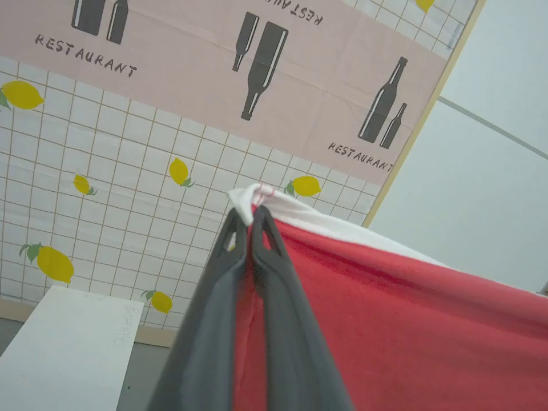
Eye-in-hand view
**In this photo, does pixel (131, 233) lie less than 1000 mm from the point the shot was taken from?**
yes

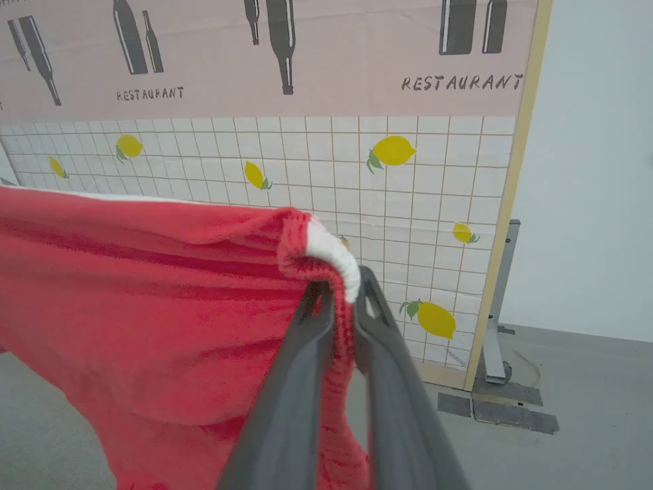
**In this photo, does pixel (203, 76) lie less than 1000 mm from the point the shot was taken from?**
yes

